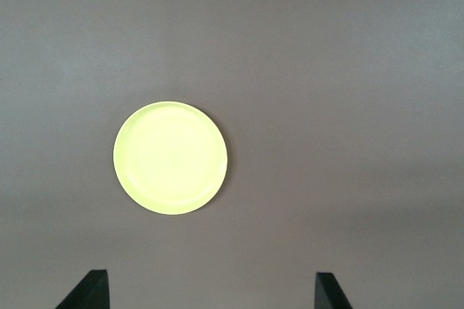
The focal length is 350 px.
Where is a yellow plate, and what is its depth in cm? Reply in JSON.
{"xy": [170, 160], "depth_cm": 57.2}
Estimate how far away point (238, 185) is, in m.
0.578
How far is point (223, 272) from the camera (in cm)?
60.0
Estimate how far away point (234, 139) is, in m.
0.568
